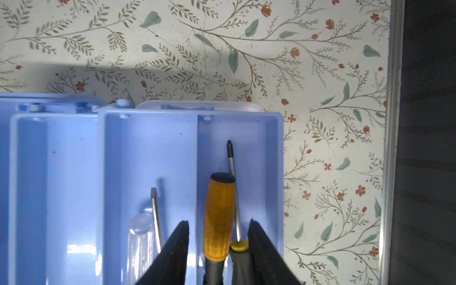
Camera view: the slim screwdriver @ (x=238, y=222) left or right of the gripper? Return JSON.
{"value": "right"}
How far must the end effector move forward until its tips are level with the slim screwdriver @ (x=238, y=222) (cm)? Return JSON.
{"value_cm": 2.4}
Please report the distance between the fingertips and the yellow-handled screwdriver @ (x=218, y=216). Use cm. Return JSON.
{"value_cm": 1.4}
